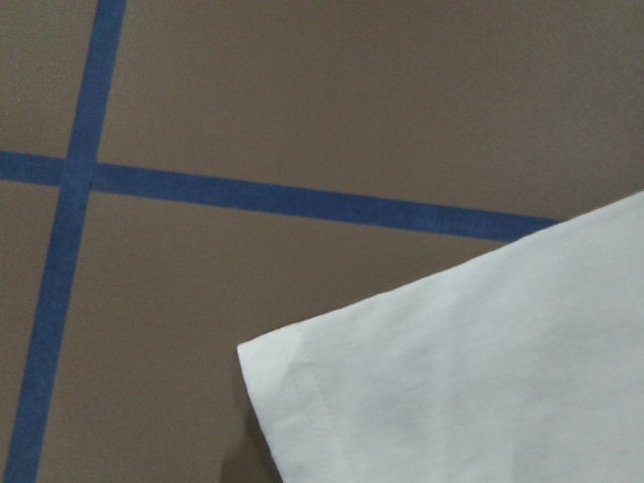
Depth estimate for the point at column 10, row 78, please. [m] Format: JSON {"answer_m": 0.159}
Depth estimate for the point at column 335, row 270, please. [m] Format: JSON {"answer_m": 0.154}
Depth estimate for the point at column 89, row 142, please. [m] Format: JSON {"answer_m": 0.157}
